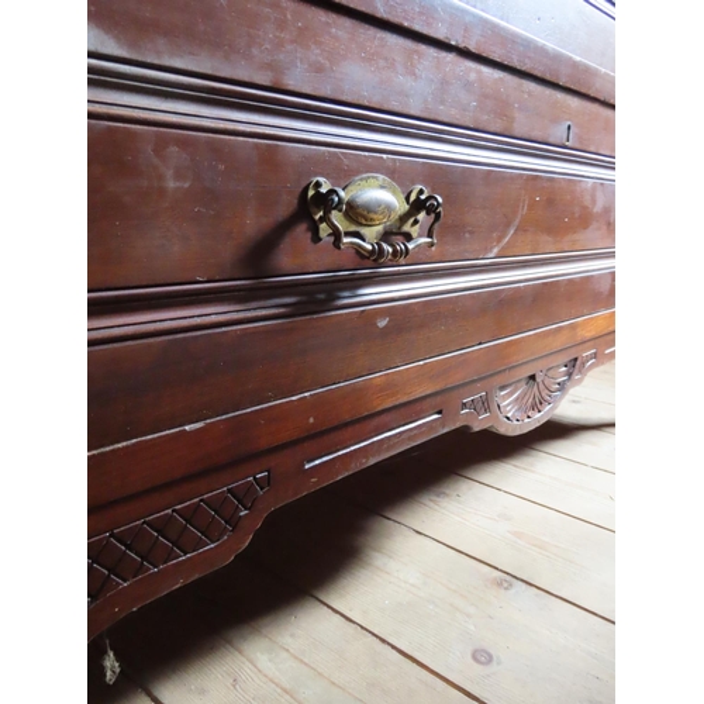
Operator: what depth is the oval brass escutcheon plate at
Robot: 650 mm.
